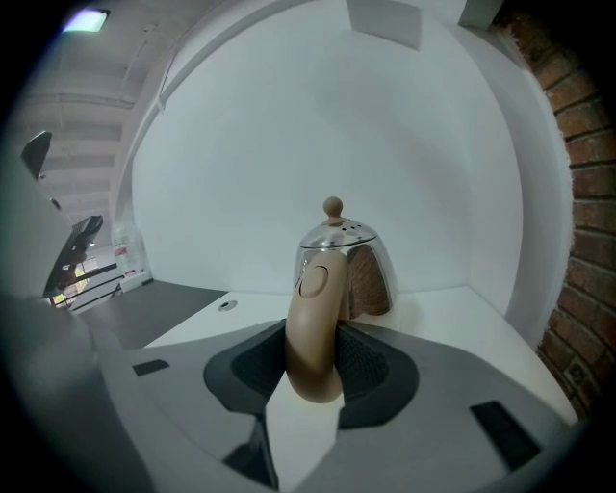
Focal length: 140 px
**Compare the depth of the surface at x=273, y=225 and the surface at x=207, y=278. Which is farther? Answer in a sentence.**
The more distant is the surface at x=207, y=278.

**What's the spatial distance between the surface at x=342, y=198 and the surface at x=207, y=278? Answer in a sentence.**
It's about 64.2 cm.

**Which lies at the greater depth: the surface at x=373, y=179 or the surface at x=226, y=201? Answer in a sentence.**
The surface at x=226, y=201 is the more distant one.

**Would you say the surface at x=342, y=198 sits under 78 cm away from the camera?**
yep

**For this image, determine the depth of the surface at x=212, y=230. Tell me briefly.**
About 49.2 cm.

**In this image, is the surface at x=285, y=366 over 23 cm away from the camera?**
nope

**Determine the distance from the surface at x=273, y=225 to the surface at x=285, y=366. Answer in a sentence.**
The distance is about 35.3 cm.

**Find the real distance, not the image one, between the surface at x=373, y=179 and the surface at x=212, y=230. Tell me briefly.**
About 56.0 cm, straight-line.

